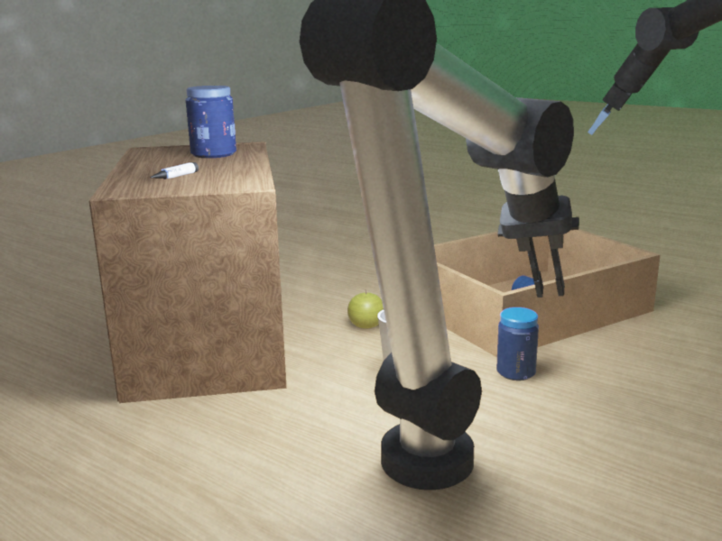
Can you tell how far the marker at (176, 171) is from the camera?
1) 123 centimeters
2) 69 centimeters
1
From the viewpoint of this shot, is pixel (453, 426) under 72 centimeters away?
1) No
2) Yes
1
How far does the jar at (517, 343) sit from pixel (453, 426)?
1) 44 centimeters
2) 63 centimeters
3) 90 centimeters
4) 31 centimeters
4
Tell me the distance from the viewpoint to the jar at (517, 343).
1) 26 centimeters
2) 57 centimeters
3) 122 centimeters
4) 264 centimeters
3
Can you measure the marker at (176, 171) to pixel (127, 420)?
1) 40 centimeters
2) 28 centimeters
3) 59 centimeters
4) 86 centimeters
1
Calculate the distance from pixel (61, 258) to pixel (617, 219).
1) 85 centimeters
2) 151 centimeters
2
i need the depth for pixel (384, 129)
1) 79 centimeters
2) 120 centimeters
1
